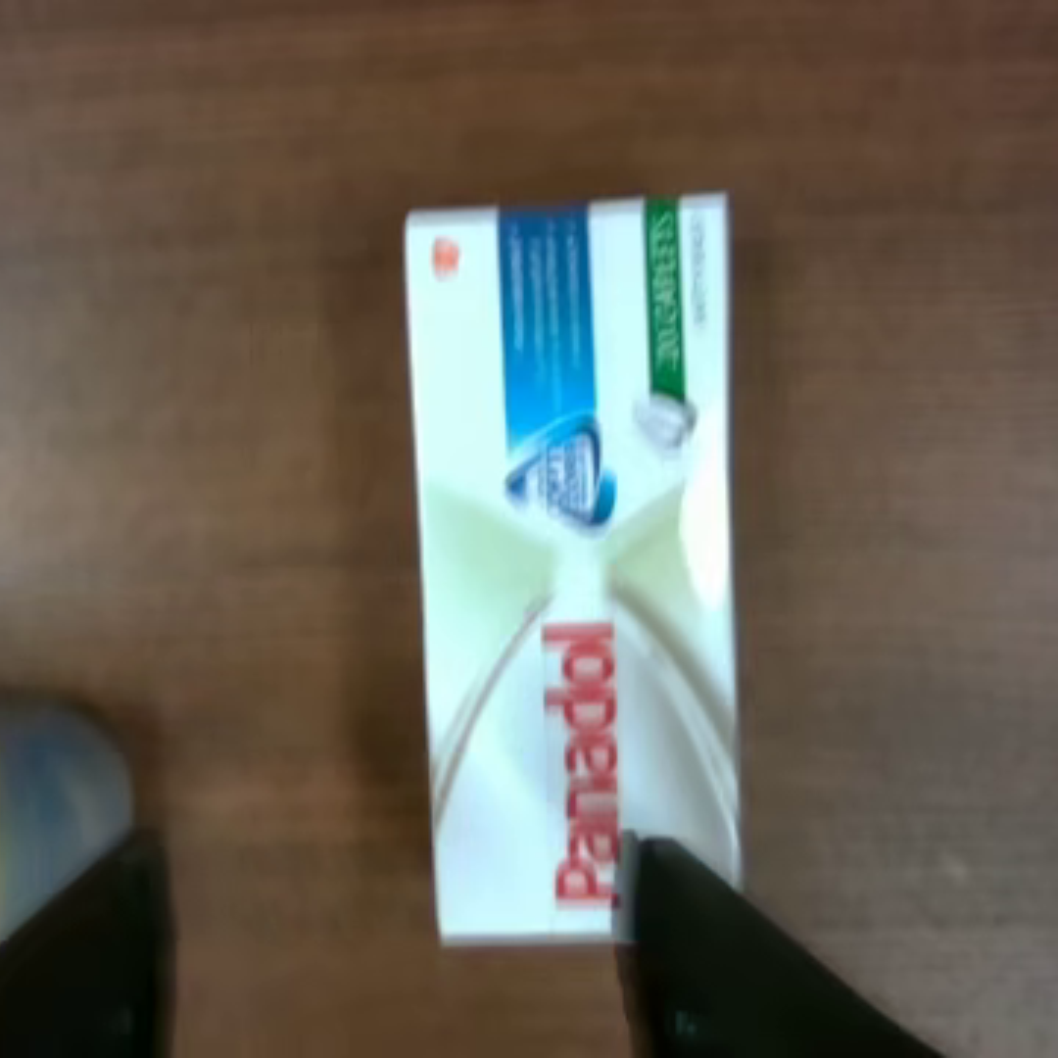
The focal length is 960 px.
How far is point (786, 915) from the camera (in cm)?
18.2
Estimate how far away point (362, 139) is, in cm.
17.5
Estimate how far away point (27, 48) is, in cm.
17.6
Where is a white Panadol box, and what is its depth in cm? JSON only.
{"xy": [574, 559], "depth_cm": 15.9}
